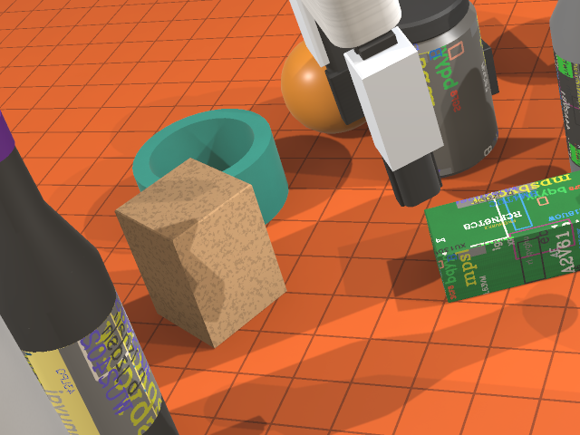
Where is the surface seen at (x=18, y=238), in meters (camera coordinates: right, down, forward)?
(-0.128, 0.010, 0.579)

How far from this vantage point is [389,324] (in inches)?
28.74

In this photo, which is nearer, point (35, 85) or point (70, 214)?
point (70, 214)

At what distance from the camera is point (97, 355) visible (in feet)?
2.012

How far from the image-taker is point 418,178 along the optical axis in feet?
1.922

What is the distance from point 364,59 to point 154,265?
27.3cm

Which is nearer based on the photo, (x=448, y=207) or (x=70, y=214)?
(x=448, y=207)

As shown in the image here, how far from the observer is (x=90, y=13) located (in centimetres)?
120.5

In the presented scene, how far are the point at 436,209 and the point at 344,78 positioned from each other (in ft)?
0.494

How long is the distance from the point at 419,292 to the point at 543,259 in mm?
78

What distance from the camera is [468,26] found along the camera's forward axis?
2.568 feet

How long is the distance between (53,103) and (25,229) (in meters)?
0.508

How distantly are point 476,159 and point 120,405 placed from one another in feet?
1.044

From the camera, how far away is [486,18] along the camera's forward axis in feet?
3.268

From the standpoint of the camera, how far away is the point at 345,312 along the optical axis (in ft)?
2.458

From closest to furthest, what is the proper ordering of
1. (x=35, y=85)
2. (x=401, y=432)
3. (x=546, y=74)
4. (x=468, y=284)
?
(x=401, y=432), (x=468, y=284), (x=546, y=74), (x=35, y=85)

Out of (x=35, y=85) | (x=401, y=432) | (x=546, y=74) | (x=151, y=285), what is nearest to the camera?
(x=401, y=432)

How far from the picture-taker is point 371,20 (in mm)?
510

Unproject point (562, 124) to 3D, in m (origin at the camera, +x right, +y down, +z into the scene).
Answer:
(0.188, -0.064, 0.850)

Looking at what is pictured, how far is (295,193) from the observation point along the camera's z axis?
0.865 m

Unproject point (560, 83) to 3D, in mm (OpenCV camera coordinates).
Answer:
(166, -82, 755)

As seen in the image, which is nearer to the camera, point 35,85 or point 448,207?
point 448,207

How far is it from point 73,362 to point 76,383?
0.014 meters
